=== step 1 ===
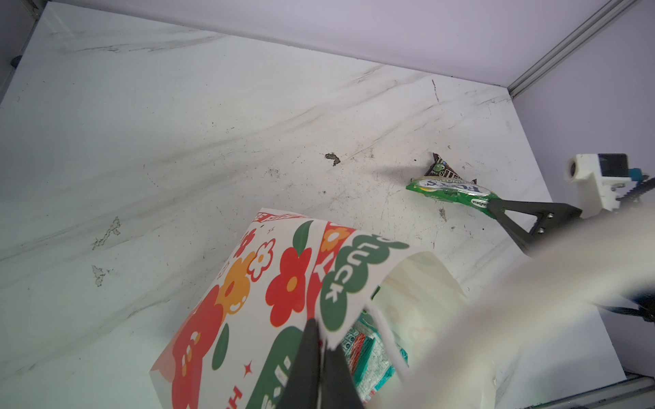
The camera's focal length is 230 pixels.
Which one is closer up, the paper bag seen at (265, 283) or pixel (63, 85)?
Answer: the paper bag seen at (265, 283)
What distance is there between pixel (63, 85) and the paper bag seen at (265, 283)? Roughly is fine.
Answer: about 51 centimeters
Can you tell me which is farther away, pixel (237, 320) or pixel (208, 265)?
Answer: pixel (208, 265)
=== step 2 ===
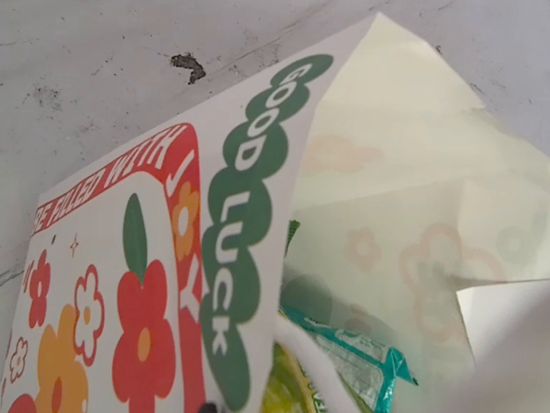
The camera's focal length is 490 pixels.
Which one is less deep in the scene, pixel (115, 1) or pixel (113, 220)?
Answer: pixel (113, 220)
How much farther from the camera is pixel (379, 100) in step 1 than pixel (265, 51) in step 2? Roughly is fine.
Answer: 9 centimeters
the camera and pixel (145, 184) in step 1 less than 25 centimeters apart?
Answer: no
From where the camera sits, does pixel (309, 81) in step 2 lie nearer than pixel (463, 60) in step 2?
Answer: yes
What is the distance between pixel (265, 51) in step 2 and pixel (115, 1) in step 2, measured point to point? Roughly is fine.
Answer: about 14 centimeters
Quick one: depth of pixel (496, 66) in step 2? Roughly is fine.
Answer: about 60 centimeters
